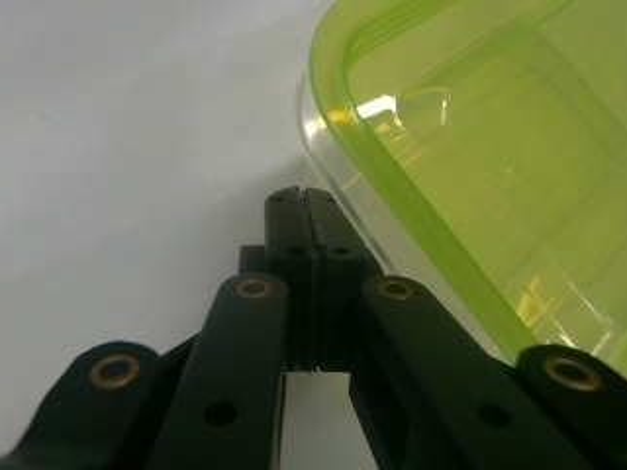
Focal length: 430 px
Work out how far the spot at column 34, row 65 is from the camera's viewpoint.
11 centimetres from the camera.
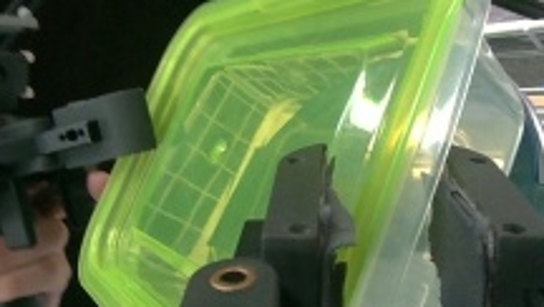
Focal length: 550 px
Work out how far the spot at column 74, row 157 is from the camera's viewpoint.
23 centimetres from the camera.
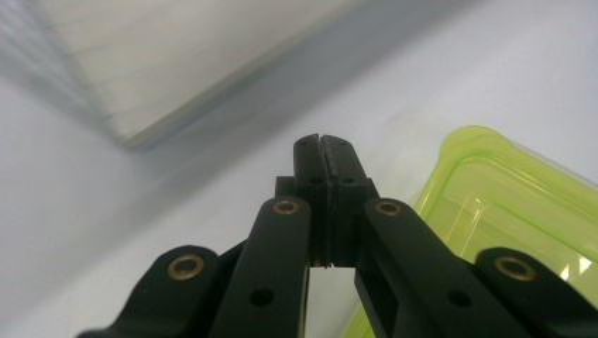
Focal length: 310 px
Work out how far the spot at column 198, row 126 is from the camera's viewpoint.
18 centimetres from the camera.
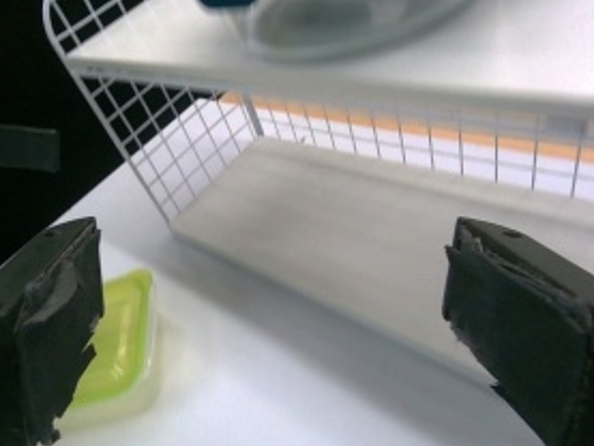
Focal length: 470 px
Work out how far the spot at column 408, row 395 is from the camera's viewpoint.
30 centimetres from the camera.
